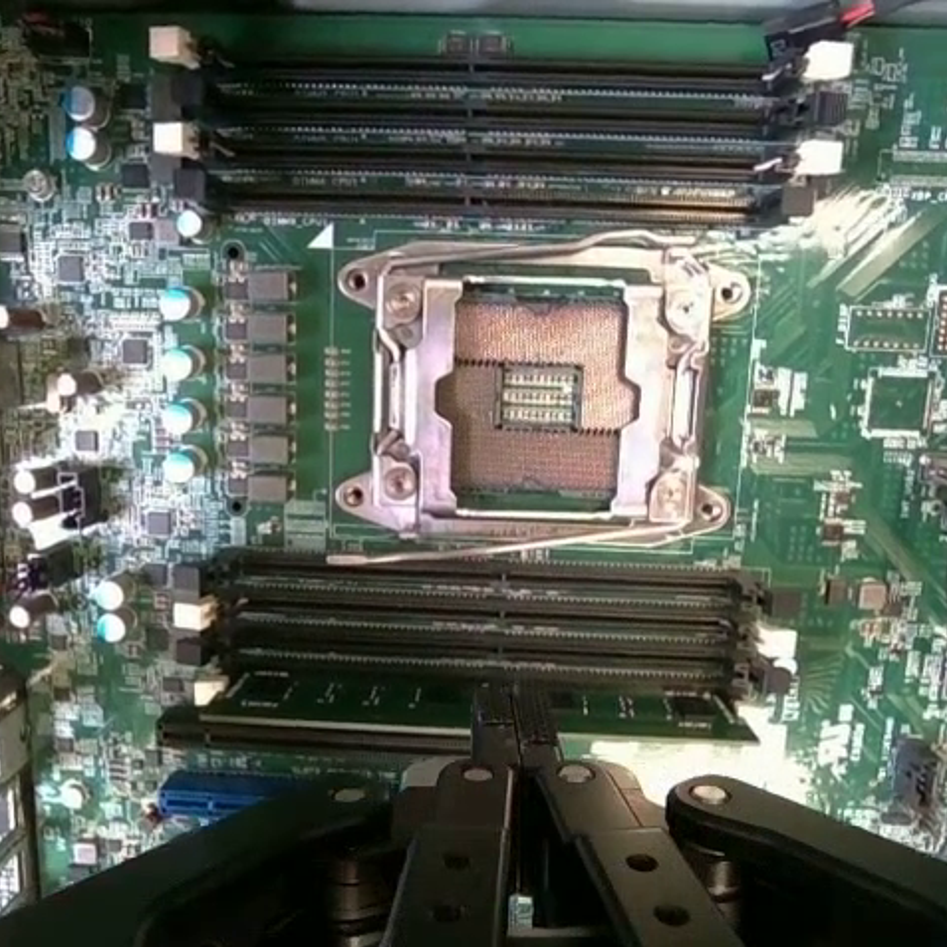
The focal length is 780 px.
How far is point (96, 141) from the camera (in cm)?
18.9
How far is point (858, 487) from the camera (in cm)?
20.1
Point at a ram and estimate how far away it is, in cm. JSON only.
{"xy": [354, 697], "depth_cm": 19.9}
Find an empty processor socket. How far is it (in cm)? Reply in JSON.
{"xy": [535, 398], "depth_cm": 20.0}
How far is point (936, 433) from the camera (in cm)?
19.8
